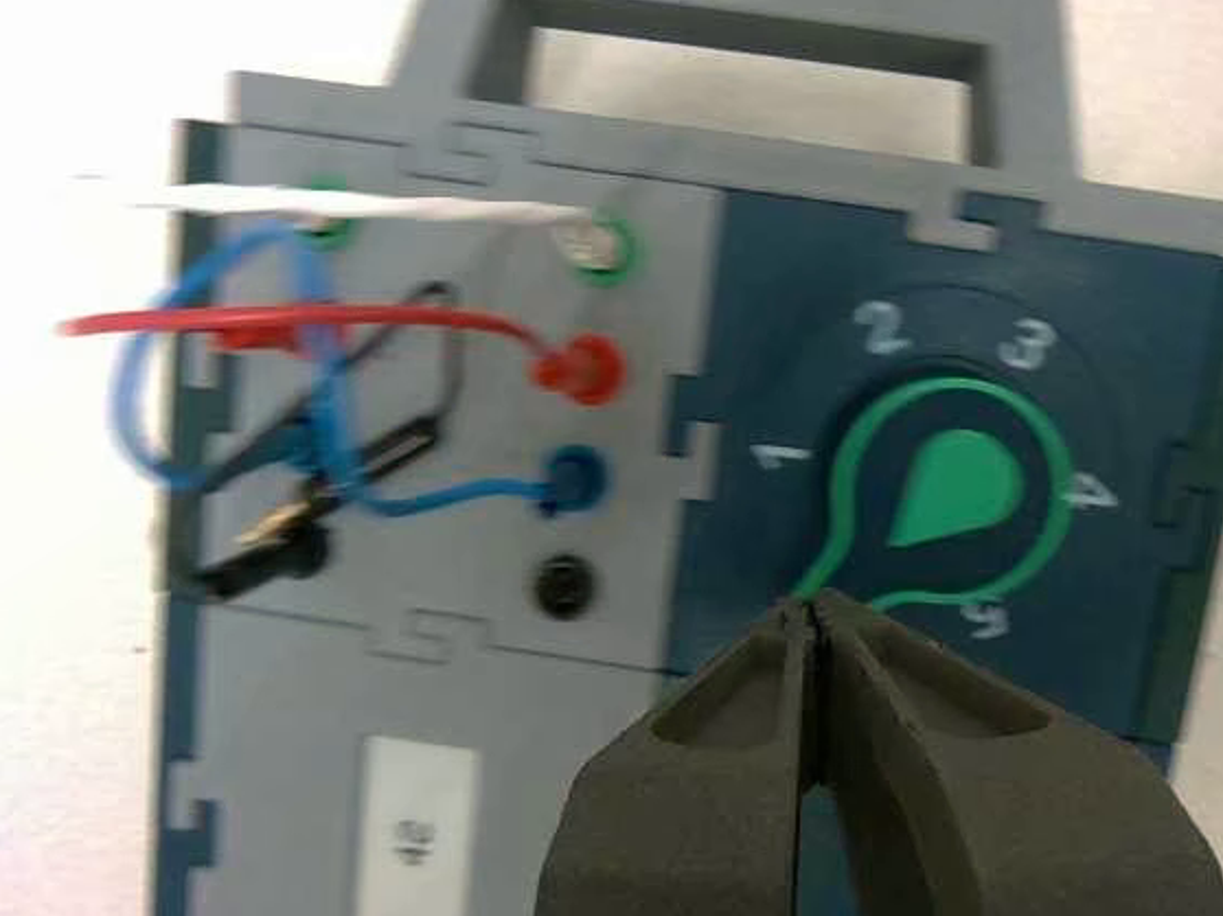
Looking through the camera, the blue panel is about 18.6 cm away.
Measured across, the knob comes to 4.4 cm.
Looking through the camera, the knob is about 16.9 cm away.
